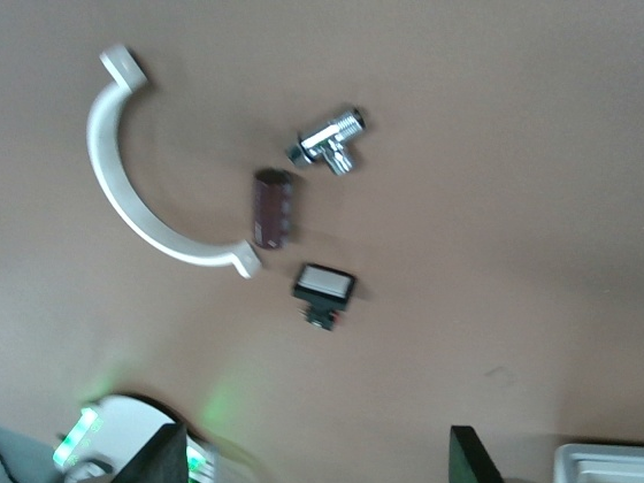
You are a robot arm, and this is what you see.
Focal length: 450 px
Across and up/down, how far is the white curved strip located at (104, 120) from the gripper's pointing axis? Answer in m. It's 0.183 m left and 0.173 m up in the gripper's frame.
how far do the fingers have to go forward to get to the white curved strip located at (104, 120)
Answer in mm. 202 mm ahead.
